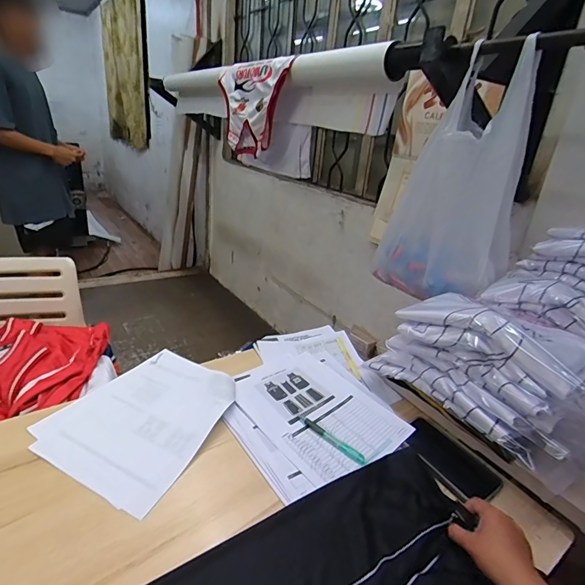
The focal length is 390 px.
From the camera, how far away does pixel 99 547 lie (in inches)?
18.62

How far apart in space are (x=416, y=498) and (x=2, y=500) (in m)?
0.560

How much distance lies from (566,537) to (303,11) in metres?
2.256

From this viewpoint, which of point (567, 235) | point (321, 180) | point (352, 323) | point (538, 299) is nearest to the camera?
point (538, 299)

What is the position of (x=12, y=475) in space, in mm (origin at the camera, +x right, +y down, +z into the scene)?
(-382, 249, 534)

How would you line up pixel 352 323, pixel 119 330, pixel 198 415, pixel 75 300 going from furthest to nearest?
1. pixel 119 330
2. pixel 352 323
3. pixel 75 300
4. pixel 198 415

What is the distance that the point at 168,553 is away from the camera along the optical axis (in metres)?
0.471

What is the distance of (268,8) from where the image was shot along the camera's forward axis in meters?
2.184

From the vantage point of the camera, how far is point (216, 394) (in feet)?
2.278

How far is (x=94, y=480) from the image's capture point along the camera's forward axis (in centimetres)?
54.5

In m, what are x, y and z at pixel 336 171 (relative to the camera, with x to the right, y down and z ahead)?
(0.214, -0.586, 1.887)

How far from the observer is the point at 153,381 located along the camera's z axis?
730mm

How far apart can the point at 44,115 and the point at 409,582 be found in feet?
7.146

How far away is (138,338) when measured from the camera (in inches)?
84.29

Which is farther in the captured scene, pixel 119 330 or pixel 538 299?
pixel 119 330

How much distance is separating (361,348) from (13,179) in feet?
5.581

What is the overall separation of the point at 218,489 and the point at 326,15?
2021 mm

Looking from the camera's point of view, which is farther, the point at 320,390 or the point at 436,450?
the point at 320,390

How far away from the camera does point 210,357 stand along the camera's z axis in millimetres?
2154

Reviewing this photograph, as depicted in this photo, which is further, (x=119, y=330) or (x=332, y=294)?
(x=119, y=330)

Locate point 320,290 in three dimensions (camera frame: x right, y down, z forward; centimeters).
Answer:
(13.8, -1.1, 195.8)

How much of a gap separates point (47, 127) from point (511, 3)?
1.890 meters

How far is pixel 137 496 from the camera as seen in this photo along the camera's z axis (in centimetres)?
53.3
